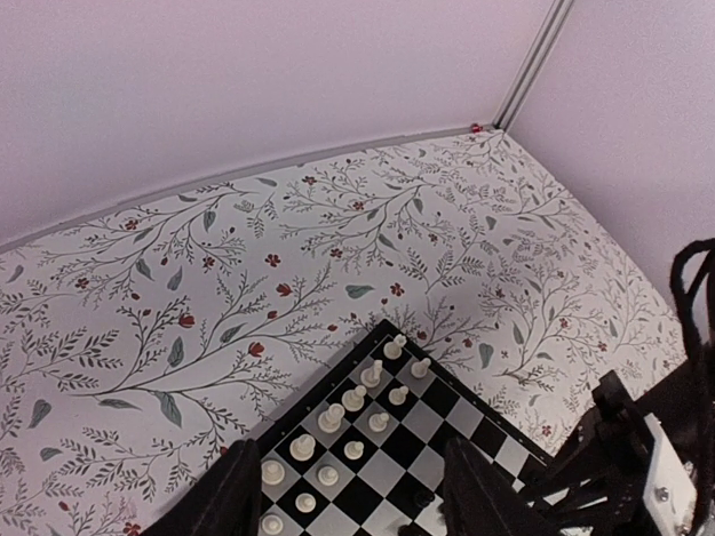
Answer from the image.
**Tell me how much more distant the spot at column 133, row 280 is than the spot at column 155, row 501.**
11.2 centimeters

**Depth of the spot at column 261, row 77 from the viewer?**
42.6 centimeters

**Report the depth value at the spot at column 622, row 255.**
62.4 centimeters

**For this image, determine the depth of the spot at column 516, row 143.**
75.9 centimeters

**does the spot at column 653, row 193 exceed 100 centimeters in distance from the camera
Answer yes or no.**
no

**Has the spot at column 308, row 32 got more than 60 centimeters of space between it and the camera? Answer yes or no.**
no

